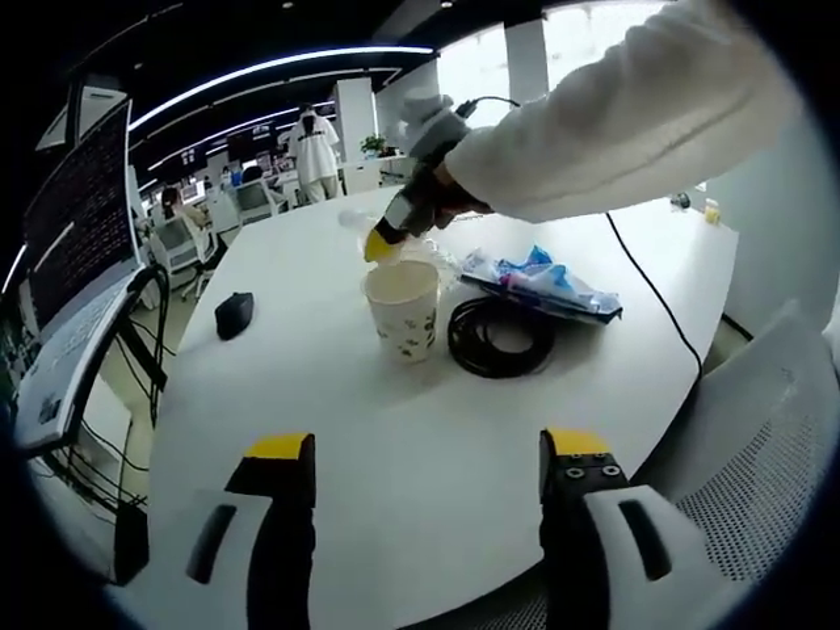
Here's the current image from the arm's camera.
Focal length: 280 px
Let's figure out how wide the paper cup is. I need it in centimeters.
Approximately 5.4 centimeters.
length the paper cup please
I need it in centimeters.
Estimated 9.6 centimeters.
